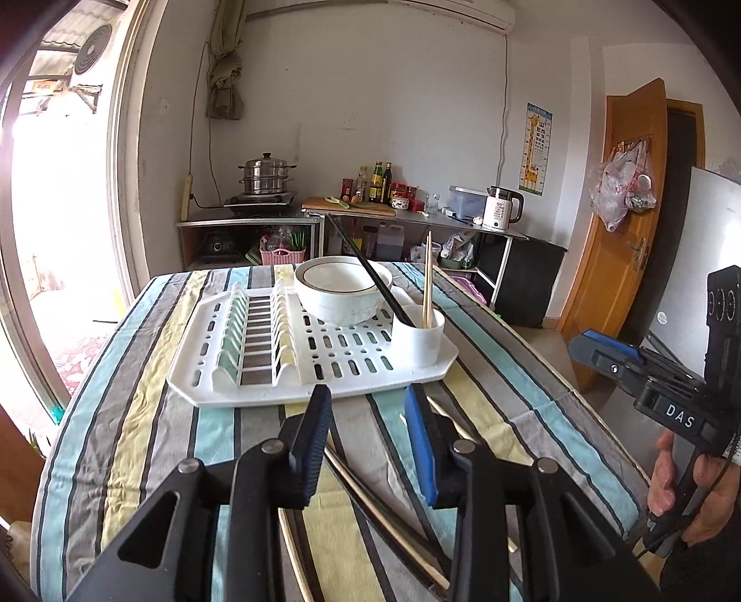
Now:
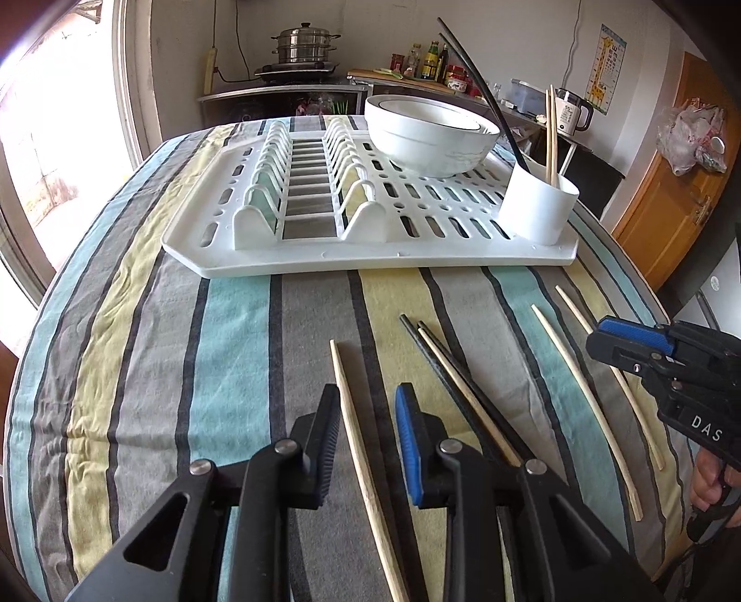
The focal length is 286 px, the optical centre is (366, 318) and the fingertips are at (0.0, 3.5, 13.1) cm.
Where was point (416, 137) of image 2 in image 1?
[326, 305]
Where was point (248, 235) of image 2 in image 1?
[219, 383]
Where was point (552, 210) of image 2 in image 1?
[422, 344]
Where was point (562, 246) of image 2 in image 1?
[440, 364]
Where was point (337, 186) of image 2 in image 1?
[275, 345]
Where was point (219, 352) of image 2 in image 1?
[207, 448]
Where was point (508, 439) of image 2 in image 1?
[370, 498]
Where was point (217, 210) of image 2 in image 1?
[200, 361]
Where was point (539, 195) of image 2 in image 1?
[412, 335]
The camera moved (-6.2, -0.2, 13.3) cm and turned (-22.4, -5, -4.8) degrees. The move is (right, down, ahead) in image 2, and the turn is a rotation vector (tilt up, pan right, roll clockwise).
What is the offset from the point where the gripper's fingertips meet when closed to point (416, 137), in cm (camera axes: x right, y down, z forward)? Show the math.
In image 1: (326, 305)
Lens distortion: too large to triangulate
Depth by eye ≈ 22.5 cm
Right of the camera ≈ 4.7 cm
Down from the camera ≈ -16.9 cm
From the fingertips = (right, down, depth) - fingertips = (4.7, -16.9, 22.5) - (0.0, 3.5, 13.1) = (4.7, -20.4, 9.4) cm
Between the fingers? no
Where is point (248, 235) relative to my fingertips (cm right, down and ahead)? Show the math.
In image 1: (219, 383)
Lens distortion: too large to triangulate
Depth by eye ≈ 17.2 cm
Right of the camera ≈ -7.8 cm
Down from the camera ≈ -5.5 cm
From the fingertips = (right, down, depth) - fingertips = (-7.8, -5.5, 17.2) - (0.0, 3.5, 13.1) = (-7.8, -9.0, 4.1) cm
Between the fingers? no
